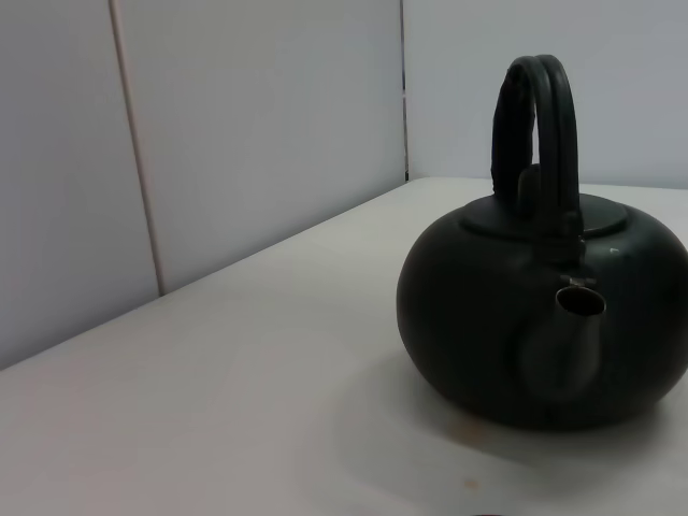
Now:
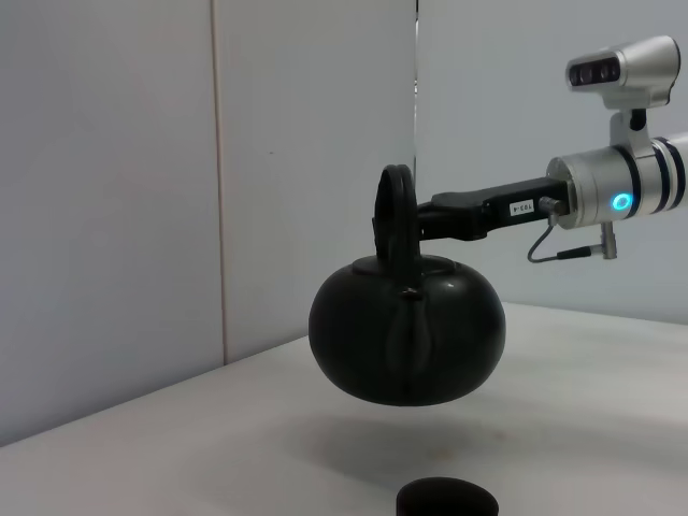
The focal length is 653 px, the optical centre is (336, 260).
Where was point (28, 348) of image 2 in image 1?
out of view
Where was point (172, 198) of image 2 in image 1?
[40, 64]
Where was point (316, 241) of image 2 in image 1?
[276, 119]
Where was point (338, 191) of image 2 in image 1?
[300, 49]
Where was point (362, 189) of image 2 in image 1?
[334, 45]
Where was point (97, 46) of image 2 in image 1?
out of view
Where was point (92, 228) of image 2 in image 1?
out of view
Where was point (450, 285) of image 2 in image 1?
moved
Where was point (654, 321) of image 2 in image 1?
out of view
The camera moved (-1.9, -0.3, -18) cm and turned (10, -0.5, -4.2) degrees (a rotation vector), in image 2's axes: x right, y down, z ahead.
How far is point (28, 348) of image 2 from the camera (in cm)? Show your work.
Same point in image 1: out of view, so can't triangulate
Estimated depth: about 49.6 cm
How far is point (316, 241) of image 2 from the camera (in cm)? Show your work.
Same point in image 1: (276, 119)
Lens distortion: small
With the camera's turn undone = (276, 119) rotated by (-10, 0.5, 4.2) degrees = (289, 231)
Disparity in x = 289 - 316 = -27 px
Pixels from centre = 289 - 336 = -47 px
Depth = (focal length * move right - pixels from centre * move ahead) / disparity = (653 * (-1.9) - (-47) * (-18)) / (-27) = (-1240.7 - 846) / (-27) = -2086.7 / (-27) = 77.3 cm
